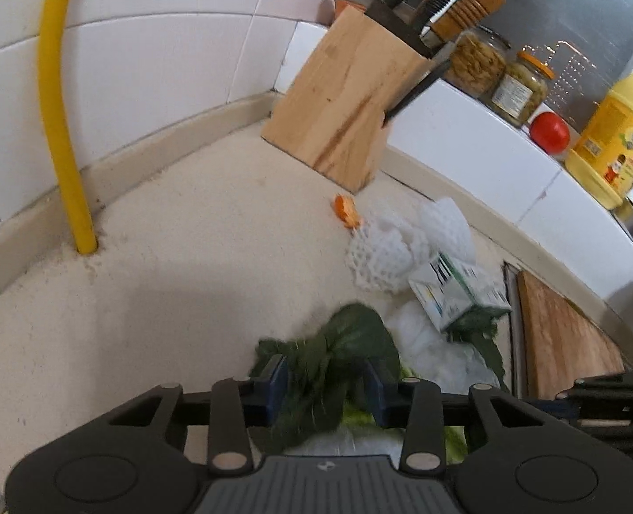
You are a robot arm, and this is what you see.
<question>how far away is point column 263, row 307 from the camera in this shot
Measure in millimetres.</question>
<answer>The estimated depth of point column 263, row 307 from the camera is 244 mm.</answer>
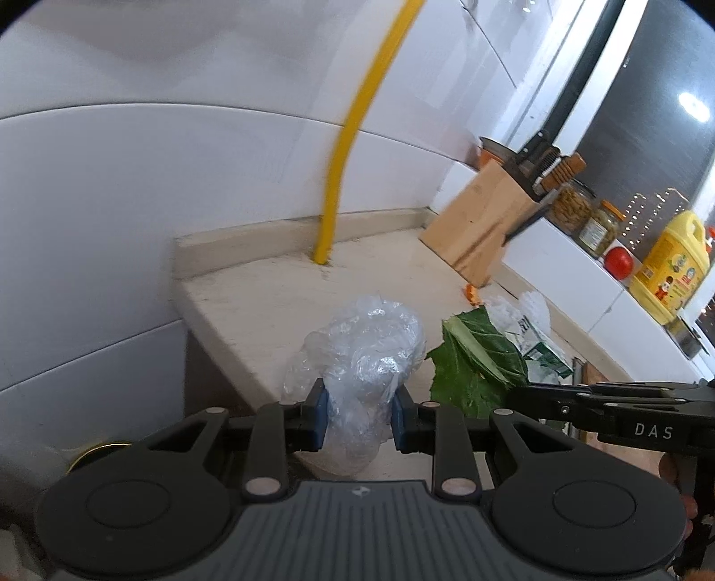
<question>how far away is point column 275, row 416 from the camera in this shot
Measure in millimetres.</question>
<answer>The estimated depth of point column 275, row 416 from the camera is 94 mm.</answer>
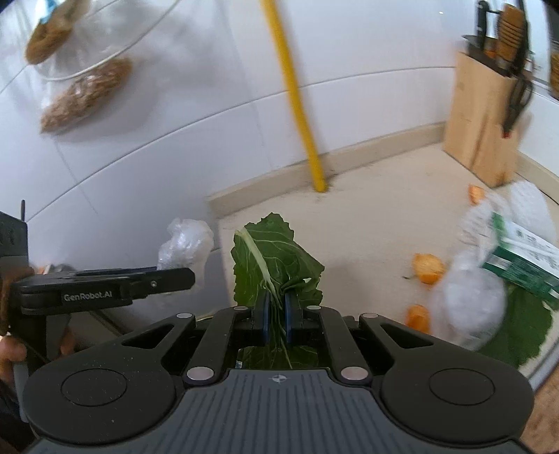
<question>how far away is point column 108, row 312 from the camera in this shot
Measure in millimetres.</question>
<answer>The estimated depth of point column 108, row 312 from the camera is 516 mm.</answer>
